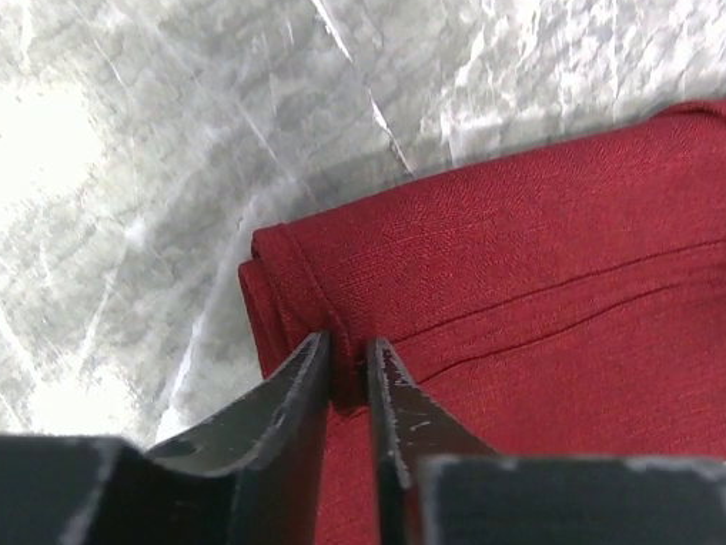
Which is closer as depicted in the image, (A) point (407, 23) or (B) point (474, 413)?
(A) point (407, 23)

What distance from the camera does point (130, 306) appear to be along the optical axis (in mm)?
167

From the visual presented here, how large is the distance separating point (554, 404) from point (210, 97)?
6.66 inches

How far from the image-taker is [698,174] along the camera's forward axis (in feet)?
0.682

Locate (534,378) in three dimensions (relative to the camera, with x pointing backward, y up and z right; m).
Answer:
(-0.213, -0.041, 0.066)

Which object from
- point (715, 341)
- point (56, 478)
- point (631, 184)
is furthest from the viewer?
point (715, 341)

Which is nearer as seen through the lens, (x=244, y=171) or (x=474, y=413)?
(x=244, y=171)

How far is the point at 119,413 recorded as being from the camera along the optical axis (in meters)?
0.174

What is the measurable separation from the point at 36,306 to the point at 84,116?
55mm

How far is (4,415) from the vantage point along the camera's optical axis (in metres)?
0.163

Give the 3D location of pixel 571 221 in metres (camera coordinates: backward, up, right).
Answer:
(-0.196, 0.018, 0.073)

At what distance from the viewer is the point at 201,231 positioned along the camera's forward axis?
6.66 inches

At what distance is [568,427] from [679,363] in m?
0.059

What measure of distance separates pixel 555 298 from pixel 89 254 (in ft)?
0.512

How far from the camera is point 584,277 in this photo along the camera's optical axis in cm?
20.5

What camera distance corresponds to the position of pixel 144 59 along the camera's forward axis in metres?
0.153

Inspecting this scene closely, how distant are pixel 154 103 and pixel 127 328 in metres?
0.067

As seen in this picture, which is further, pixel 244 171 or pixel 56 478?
pixel 244 171

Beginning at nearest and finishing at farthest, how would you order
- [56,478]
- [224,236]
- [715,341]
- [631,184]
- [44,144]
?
[56,478] → [44,144] → [224,236] → [631,184] → [715,341]

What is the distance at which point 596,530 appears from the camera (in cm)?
3.0

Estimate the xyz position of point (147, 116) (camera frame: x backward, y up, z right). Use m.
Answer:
(-0.157, 0.044, -0.060)

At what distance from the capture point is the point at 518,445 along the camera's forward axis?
222 millimetres

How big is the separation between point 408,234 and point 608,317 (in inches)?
3.77
